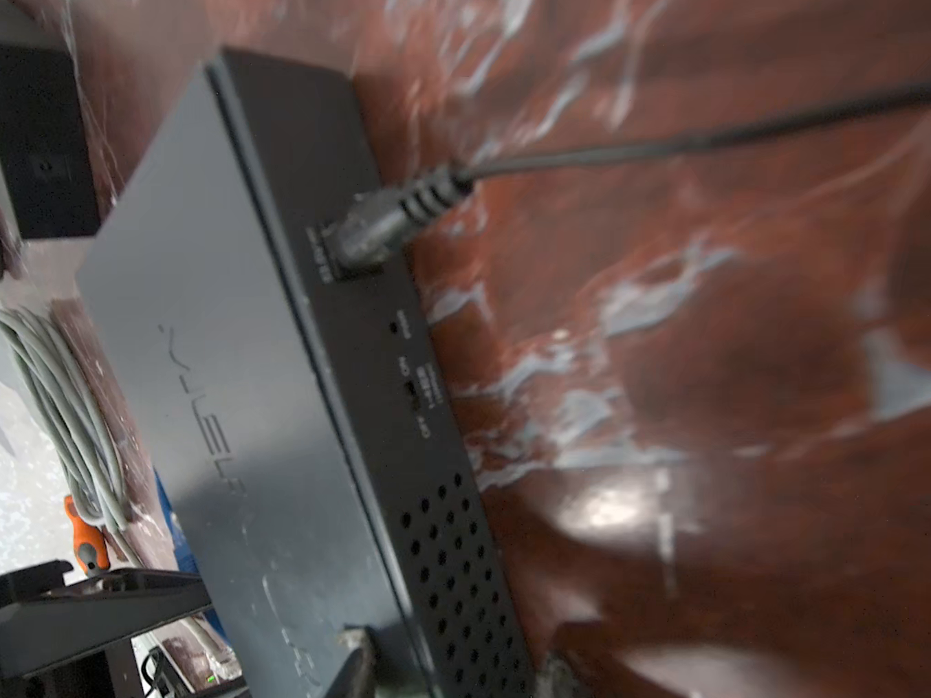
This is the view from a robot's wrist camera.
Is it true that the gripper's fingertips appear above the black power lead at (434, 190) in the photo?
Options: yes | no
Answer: no
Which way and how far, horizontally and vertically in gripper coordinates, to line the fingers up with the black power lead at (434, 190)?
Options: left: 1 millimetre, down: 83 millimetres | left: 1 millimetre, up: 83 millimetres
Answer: left: 1 millimetre, up: 83 millimetres
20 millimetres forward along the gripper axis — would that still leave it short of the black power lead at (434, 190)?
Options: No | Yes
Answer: No
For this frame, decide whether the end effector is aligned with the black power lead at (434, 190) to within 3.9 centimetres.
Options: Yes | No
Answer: No
